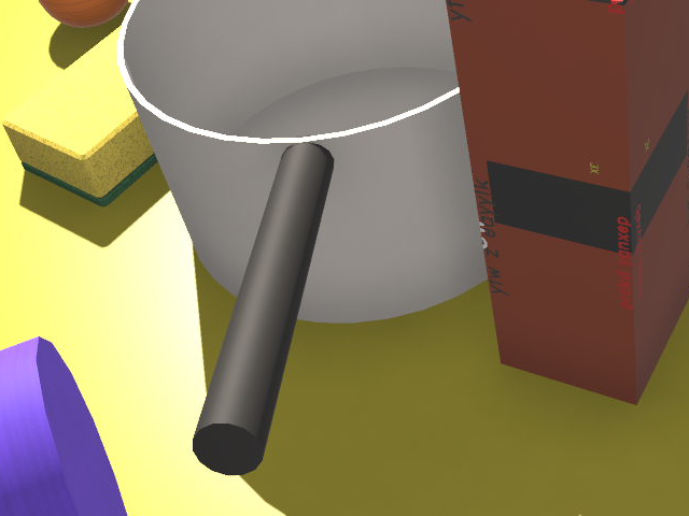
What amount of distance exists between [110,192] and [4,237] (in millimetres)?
63

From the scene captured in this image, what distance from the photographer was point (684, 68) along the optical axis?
452mm

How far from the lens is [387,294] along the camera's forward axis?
564 mm

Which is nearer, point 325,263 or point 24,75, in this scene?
point 325,263

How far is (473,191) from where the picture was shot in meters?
0.540

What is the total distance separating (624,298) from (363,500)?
13.6cm

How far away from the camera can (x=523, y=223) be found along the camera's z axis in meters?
0.471

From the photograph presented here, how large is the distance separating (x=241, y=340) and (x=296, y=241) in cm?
6.0

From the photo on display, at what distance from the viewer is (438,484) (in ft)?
1.665

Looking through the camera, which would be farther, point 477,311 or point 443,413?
point 477,311

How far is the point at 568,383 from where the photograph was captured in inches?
20.83

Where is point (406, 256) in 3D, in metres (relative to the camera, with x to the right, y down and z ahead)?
(0.028, -0.001, 0.549)

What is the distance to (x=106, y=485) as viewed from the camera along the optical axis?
0.343m

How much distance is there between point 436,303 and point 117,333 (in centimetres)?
15.8

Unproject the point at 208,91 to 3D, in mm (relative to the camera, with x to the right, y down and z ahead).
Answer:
(-74, -90, 664)

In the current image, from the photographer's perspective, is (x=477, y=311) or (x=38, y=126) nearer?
(x=477, y=311)

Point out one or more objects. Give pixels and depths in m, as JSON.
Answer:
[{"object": "pot", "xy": [374, 174], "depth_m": 0.512}]

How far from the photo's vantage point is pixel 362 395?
54.7 cm
